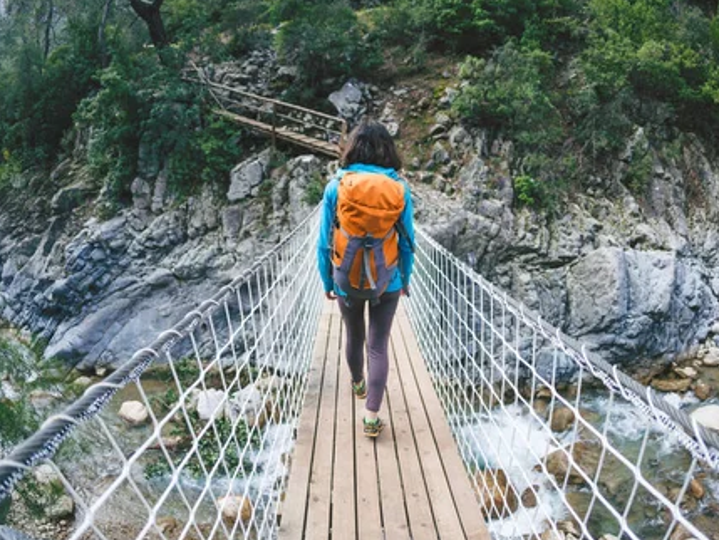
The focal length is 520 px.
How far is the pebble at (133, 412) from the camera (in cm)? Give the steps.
Edges: (118, 412), (148, 412)
Real span ~ 30.1 cm
Span in the image = 148 - 118 = 30 px
Depth = focal length * real span / span in the image = 520 * 30.1 / 30 = 521.7 cm
